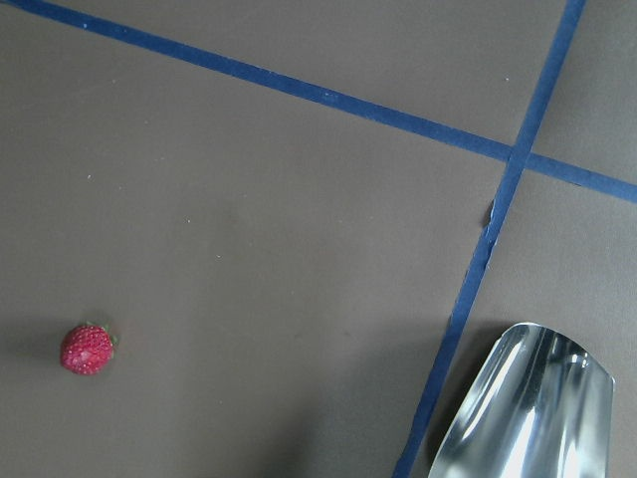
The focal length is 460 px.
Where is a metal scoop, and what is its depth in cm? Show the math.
Position in the image: (531, 418)
Opposite edges: (464, 400), (611, 400)
Apparent size = 611 - 464 = 147 px
Actual size ~ 8.5 cm
Depth = focal length * actual size / apparent size = 460 * 8.5 / 147 = 26.6 cm
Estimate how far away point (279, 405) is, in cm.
30.5
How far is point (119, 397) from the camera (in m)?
0.32
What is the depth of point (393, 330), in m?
0.29
